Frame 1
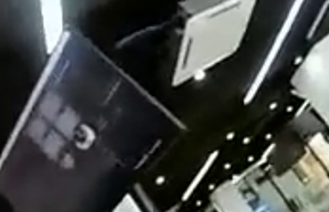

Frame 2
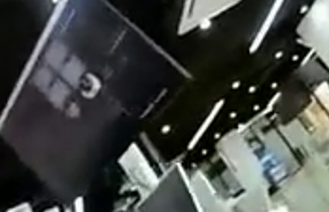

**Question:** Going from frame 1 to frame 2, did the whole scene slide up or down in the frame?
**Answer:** up

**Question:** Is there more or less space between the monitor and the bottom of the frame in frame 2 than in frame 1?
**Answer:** more

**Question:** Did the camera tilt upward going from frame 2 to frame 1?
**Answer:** yes

